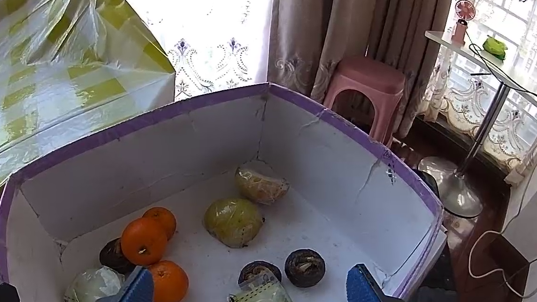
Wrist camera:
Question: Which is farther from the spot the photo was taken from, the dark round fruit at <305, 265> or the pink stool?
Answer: The pink stool.

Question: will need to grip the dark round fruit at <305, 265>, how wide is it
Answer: Around 1.5 inches.

